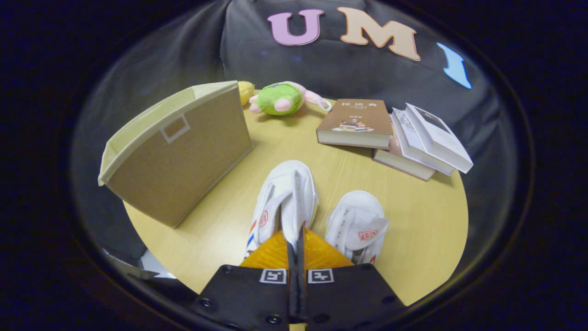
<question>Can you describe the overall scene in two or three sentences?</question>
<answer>A gripper reaches over a light wooden table toward a pair of white shoes. Around them are a tan storage box, a green and pink plush toy, and a group of books. Colored letters spelling UMI are attached to the dark backdrop behind the table.</answer>
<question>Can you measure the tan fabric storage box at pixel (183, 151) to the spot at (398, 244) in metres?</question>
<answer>0.372 m</answer>
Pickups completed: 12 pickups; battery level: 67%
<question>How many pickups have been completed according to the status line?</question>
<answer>12 pickups</answer>
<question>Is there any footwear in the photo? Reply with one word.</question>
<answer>Yes</answer>
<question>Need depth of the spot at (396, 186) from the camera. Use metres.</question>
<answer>0.258 m</answer>
